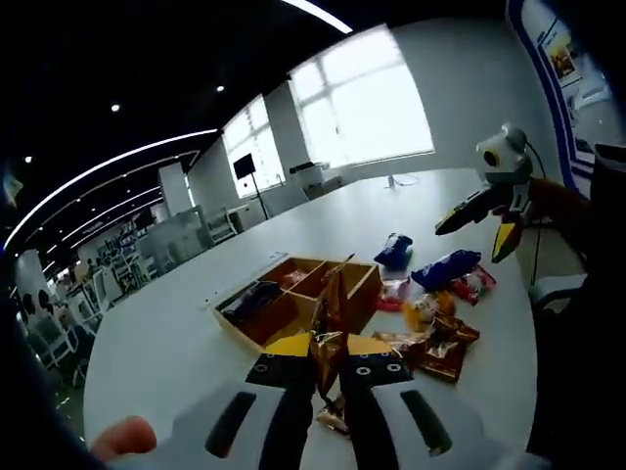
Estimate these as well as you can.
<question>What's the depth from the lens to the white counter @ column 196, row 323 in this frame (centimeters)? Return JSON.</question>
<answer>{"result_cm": 33.5}</answer>
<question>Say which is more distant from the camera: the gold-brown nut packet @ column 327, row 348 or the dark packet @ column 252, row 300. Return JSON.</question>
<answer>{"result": "dark packet"}</answer>
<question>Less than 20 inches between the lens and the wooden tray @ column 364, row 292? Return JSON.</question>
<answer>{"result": true}</answer>
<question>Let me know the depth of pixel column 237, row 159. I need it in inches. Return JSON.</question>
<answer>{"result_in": 152.2}</answer>
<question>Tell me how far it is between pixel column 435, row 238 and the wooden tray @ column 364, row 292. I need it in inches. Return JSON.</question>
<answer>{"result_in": 10.2}</answer>
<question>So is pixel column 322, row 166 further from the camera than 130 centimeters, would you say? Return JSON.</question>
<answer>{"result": true}</answer>
